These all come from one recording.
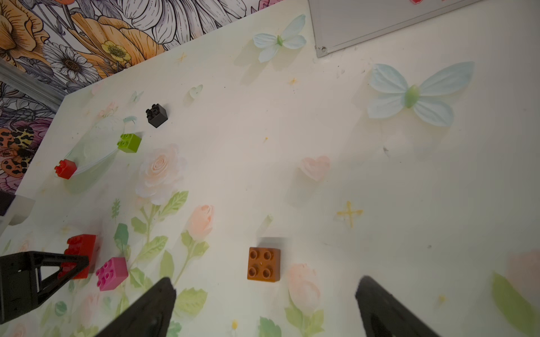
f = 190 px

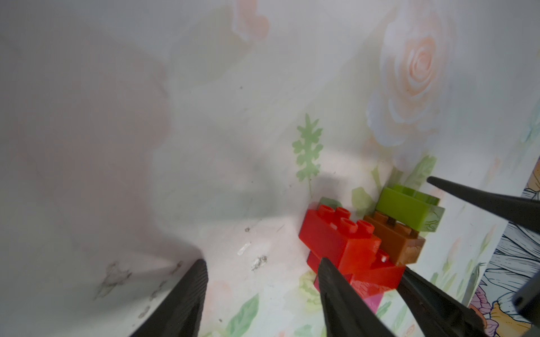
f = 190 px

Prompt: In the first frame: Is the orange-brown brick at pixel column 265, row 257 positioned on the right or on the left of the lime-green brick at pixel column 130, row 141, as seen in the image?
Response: right

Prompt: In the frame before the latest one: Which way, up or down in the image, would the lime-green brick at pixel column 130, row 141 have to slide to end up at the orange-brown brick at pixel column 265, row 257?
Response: down

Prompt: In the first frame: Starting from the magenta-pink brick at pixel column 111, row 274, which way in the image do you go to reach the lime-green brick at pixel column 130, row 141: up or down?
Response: up

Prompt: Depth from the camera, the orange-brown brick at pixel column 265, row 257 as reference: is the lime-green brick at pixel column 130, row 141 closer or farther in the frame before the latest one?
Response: farther

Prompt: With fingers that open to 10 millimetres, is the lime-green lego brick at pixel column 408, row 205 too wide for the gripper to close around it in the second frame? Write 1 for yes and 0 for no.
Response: 1

